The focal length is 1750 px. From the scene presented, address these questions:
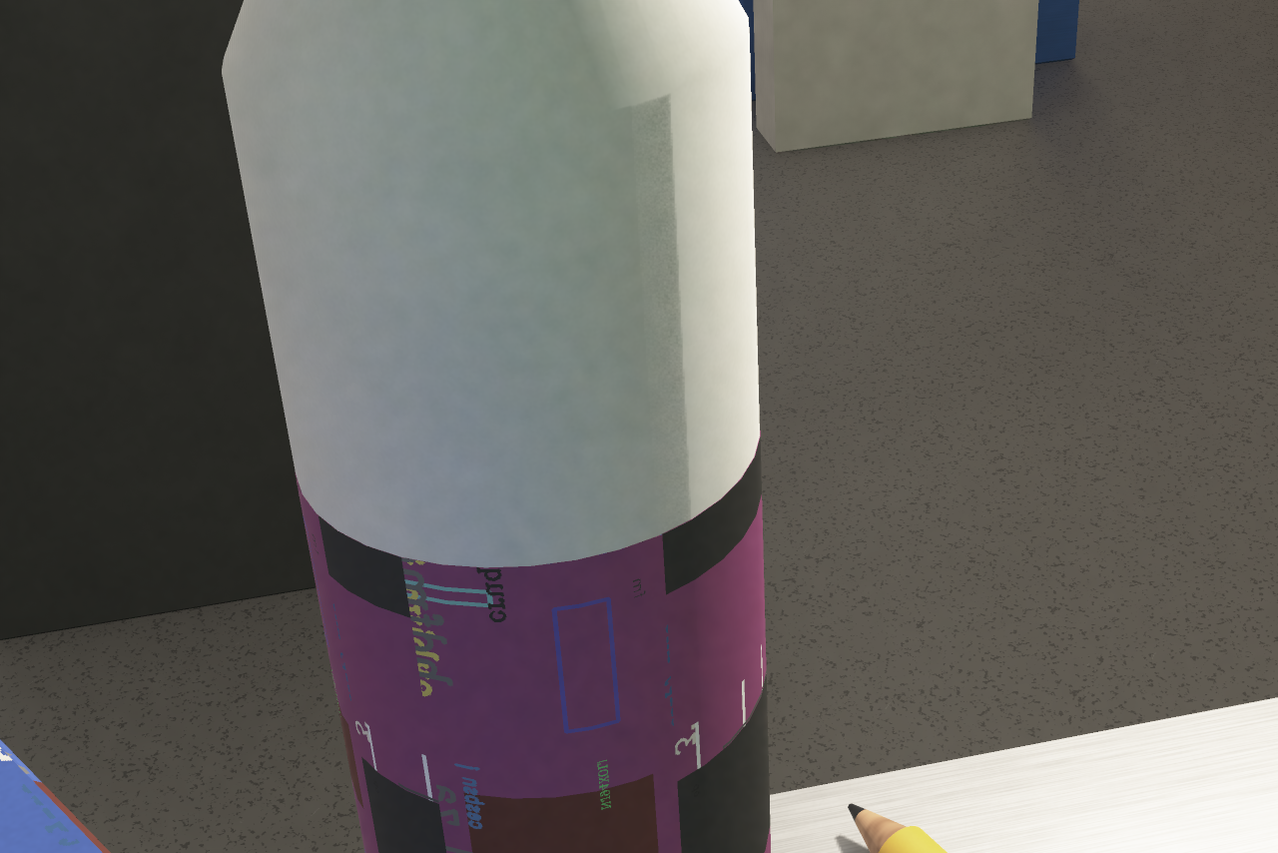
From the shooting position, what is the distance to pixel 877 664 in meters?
1.529

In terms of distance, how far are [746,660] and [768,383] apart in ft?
5.396

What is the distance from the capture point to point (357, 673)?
0.325 meters

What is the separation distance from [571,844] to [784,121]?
7.471ft

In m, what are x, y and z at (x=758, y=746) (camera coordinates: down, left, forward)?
(0.064, -0.024, 0.353)

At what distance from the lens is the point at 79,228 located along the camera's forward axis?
1453 millimetres

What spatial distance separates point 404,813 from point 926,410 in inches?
63.31

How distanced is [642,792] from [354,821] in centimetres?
112.2

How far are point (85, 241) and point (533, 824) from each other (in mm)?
1239

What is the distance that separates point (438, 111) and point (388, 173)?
13mm

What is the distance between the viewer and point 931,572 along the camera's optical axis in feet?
5.388

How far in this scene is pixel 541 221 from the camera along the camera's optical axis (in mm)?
264

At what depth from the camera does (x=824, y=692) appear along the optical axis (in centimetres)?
150.1

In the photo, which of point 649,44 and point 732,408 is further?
point 732,408

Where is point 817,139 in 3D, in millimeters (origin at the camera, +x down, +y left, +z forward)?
(-419, -260, 2558)

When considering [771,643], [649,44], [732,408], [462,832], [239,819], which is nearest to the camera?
[649,44]

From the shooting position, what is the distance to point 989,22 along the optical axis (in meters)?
2.525

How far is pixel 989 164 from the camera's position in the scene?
97.65 inches

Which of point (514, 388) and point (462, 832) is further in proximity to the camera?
point (462, 832)

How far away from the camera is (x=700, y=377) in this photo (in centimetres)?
29.4

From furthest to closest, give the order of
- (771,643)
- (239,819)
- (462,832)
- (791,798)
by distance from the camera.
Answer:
(771,643) > (239,819) > (791,798) > (462,832)

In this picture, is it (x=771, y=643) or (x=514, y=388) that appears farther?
(x=771, y=643)

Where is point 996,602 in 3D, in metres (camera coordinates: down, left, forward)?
(0.161, -0.326, 1.597)
